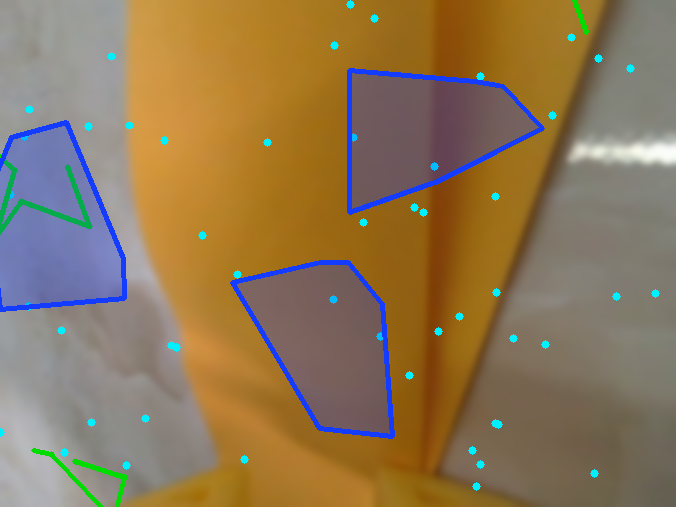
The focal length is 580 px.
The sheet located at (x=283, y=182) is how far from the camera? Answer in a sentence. In camera coordinates, the sheet located at (x=283, y=182) has a depth of 89 mm.
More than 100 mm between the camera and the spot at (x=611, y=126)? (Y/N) N
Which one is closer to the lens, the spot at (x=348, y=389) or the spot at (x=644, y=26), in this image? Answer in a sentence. The nearer to the camera, of the spot at (x=348, y=389) and the spot at (x=644, y=26), is the spot at (x=644, y=26).
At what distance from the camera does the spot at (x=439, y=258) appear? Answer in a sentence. Looking through the camera, the spot at (x=439, y=258) is about 76 mm away.
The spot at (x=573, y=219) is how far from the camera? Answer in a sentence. As far as I can tell, the spot at (x=573, y=219) is 65 mm from the camera.
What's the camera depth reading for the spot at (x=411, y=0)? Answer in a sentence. Along the camera's viewing axis, the spot at (x=411, y=0) is 70 mm out.
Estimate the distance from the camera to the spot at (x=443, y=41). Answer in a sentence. Relative to the camera, the spot at (x=443, y=41) sits at a depth of 70 mm.
